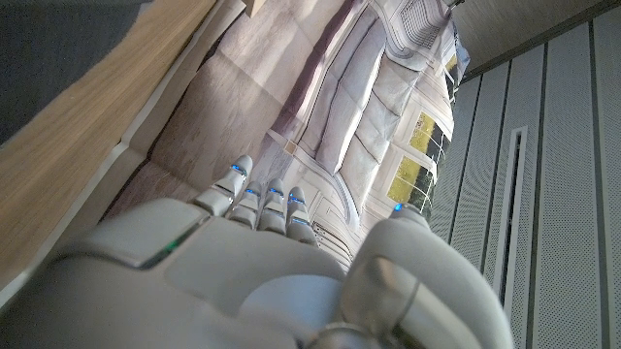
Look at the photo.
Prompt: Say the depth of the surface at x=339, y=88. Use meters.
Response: 0.644 m

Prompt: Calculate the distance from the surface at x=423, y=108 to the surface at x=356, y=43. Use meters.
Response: 0.340 m

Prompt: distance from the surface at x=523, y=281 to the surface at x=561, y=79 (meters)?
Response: 1.238 m

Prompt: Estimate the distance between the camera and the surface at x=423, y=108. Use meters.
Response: 0.811 m

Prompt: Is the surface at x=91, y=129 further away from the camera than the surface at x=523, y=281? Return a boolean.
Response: False

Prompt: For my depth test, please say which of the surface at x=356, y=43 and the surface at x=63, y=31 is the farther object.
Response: The surface at x=356, y=43

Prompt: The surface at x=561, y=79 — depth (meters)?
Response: 1.360 m

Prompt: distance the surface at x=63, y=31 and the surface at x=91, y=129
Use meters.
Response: 0.241 m

